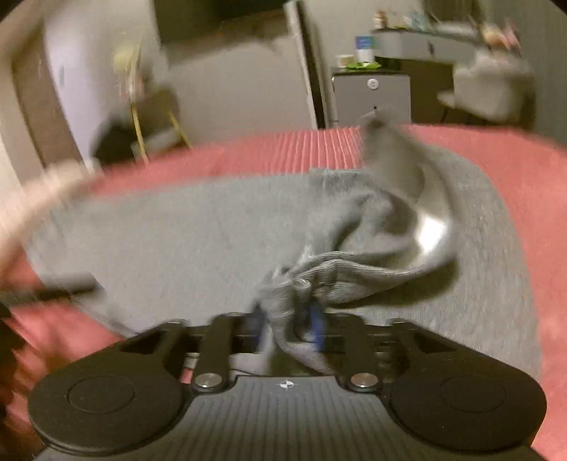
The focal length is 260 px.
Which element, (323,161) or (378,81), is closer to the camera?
(323,161)

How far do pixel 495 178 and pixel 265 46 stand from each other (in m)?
1.71

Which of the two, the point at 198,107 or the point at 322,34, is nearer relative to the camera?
the point at 322,34

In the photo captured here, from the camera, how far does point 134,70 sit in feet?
4.34

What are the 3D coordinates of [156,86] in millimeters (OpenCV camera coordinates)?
(-1065, -1250, 1641)

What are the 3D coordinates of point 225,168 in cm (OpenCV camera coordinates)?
(-12.2, -14.0, 47.3)

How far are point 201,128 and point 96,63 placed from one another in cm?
132.8

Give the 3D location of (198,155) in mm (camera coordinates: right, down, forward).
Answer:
(-214, -205, 571)

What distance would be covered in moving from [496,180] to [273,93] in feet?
5.53

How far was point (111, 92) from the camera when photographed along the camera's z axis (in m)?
1.68

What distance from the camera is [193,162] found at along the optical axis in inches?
21.49

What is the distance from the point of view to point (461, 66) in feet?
2.67

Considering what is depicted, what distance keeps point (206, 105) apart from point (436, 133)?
1791mm

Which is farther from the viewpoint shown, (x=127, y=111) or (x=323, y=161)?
(x=127, y=111)

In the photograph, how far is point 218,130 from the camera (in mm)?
1851

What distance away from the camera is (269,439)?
41 mm

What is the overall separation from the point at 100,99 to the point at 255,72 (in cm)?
155.4

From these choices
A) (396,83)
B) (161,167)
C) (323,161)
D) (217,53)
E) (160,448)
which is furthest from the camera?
(217,53)

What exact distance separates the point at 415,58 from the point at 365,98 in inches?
13.81

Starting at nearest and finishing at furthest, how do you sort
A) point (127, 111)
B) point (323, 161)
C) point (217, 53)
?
point (323, 161) < point (217, 53) < point (127, 111)

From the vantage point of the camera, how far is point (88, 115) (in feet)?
6.03

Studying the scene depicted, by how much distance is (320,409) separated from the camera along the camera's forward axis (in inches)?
1.95

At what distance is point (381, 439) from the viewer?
4.0 centimetres
